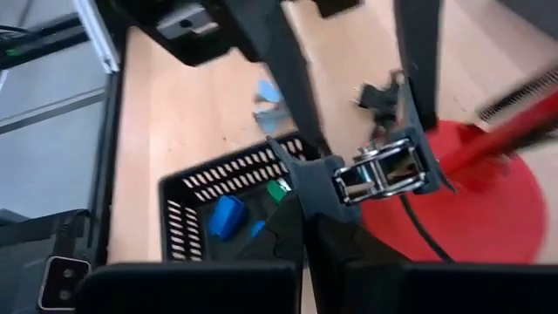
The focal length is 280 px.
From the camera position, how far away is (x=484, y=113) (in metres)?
0.167

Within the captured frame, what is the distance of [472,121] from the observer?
172 millimetres

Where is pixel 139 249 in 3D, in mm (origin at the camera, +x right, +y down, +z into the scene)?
(-143, 96, 289)

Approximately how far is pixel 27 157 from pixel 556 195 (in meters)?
1.848

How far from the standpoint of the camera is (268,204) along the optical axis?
279 millimetres

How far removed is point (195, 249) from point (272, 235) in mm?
215

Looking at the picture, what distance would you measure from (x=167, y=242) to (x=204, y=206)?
6.4 cm

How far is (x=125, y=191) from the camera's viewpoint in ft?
1.078

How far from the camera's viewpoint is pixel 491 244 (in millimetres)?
204

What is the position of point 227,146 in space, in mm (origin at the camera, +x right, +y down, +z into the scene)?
(-58, -12, 328)

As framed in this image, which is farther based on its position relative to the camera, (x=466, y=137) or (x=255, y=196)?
(x=255, y=196)

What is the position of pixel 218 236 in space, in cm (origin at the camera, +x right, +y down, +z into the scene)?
(-5.8, 7.8, 27.5)

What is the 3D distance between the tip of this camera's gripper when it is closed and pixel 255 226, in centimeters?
16.6

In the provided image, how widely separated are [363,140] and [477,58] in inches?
6.51

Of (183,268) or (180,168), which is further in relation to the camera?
(180,168)

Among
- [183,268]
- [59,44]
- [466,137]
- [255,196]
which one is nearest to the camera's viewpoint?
[183,268]

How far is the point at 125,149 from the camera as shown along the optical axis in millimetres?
361

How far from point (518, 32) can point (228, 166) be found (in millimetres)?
357

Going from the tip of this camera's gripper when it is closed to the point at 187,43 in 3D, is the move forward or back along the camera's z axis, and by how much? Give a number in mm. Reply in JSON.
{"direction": "forward", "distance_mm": 44}

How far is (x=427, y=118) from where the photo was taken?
0.085 m

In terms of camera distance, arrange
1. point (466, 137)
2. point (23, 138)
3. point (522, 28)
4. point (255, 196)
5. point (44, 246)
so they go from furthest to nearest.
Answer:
point (23, 138), point (44, 246), point (522, 28), point (255, 196), point (466, 137)

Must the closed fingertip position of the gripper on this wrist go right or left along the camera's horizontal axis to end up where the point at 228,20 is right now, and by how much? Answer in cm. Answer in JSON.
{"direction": "left", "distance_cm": 3.1}

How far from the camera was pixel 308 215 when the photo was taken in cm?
8.7

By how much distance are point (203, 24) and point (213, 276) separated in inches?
5.69

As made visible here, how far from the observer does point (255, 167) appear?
26.7cm

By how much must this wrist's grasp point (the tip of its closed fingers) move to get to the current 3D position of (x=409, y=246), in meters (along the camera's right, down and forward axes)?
(0.090, 0.050, 0.106)

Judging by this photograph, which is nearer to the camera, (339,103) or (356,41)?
(339,103)
